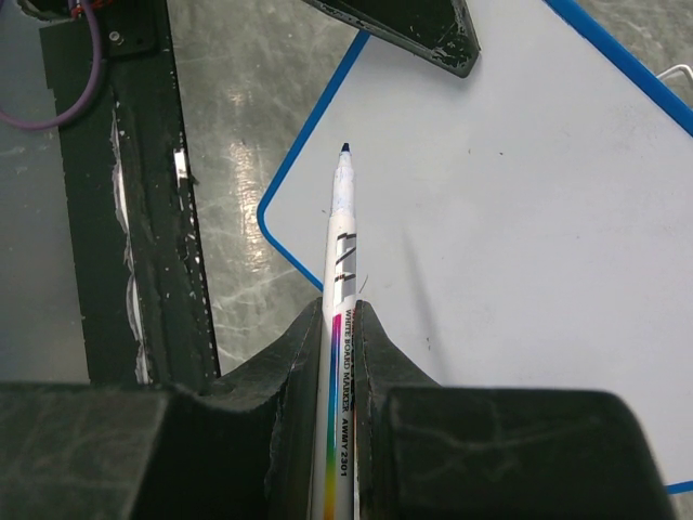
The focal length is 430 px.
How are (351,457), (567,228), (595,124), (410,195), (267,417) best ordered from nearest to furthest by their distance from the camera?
(267,417) → (351,457) → (595,124) → (567,228) → (410,195)

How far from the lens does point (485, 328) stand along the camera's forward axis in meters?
0.241

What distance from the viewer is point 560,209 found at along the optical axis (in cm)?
19.5

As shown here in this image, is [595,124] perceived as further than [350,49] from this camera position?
No

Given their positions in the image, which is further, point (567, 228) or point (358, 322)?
point (567, 228)

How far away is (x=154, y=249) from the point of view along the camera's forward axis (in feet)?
1.304

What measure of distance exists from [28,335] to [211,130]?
0.255m

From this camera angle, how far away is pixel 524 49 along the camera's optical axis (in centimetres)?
17.4

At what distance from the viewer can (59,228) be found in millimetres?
400

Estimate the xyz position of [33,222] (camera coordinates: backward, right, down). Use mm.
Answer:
(-401, -307, -33)

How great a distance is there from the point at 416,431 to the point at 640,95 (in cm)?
18.5

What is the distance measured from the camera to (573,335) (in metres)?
0.218

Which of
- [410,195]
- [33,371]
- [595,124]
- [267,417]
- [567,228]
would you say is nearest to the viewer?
[267,417]

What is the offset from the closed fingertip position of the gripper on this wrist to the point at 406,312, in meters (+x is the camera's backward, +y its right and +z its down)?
(-0.115, 0.037, 0.015)

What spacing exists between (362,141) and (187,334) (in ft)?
0.855

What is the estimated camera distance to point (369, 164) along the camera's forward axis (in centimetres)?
23.2

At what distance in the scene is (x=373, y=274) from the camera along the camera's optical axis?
0.870 feet

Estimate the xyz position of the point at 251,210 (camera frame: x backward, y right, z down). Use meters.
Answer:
(-0.402, -0.097, -0.044)

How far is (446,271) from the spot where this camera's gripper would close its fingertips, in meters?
0.106

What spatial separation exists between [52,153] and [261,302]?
0.253 metres

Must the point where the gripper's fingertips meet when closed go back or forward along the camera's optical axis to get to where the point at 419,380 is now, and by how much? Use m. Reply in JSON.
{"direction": "back", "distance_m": 0.067}

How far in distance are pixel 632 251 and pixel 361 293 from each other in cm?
15.2

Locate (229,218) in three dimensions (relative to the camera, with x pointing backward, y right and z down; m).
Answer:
(-0.402, -0.119, -0.037)

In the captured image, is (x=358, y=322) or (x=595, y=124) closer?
(x=358, y=322)

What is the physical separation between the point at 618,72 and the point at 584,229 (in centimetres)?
6.7

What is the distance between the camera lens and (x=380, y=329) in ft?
0.379

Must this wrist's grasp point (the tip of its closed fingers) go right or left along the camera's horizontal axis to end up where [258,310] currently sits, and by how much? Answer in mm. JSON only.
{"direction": "left", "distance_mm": 83}
